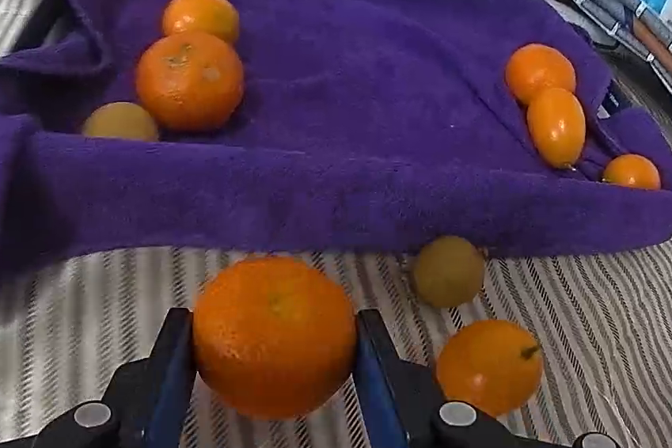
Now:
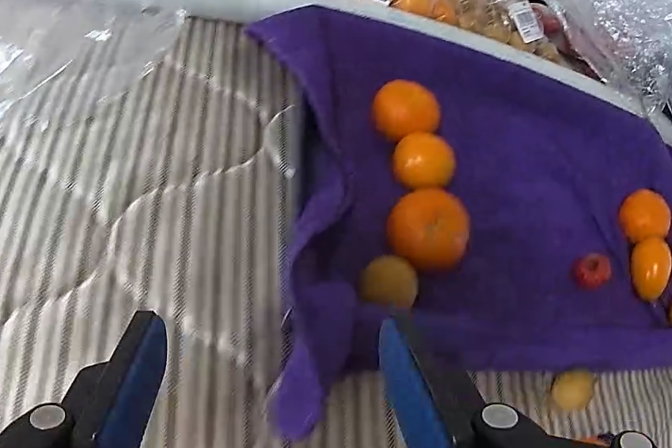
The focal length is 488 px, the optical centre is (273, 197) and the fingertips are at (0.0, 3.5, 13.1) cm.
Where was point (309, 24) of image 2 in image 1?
out of view
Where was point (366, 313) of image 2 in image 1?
[45, 139]
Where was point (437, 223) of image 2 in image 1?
[182, 58]
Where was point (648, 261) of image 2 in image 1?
[550, 118]
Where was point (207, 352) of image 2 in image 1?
out of view
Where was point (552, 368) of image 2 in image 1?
[409, 243]
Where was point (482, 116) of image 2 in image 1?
out of view
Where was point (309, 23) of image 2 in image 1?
out of view
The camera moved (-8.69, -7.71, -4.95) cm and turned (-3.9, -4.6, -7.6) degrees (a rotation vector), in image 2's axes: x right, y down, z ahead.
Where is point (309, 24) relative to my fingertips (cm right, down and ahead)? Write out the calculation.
Match in image 1: out of view, so can't triangulate
Depth ≈ 28.1 cm
Right of the camera ≈ 2.2 cm
Down from the camera ≈ -10.4 cm
From the fingertips = (right, down, depth) - fingertips = (2.2, -10.4, 28.1) - (0.0, 3.5, 13.1) = (2.2, -13.9, 15.0) cm
Would the fingertips close on that exact spot? no
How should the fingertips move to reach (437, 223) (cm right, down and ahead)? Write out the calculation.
Match in image 1: (182, 58)
Lens distortion: small
Without the rotation = (182, 58) rotated by (3.9, 4.6, 7.6) degrees = (242, 15)
Shift in y = 15 - 223 = -208 px
Pixels from centre = 15 - 197 = -182 px
Depth = (focal length × move down - pixels from centre × move ahead) / shift = (488 × (-7.71) - (-182) × (-4.95)) / (-208) = (-3762.48 - 900.9) / (-208) = -4663.38 / (-208) = 22.4 cm
Right of the camera ≈ 7.8 cm
Down from the camera ≈ 1.3 cm
From the fingertips = (right, down, depth) - fingertips = (7.8, 1.3, 22.4) - (0.0, 3.5, 13.1) = (7.8, -2.2, 9.3) cm
Would the fingertips close on that exact spot? no
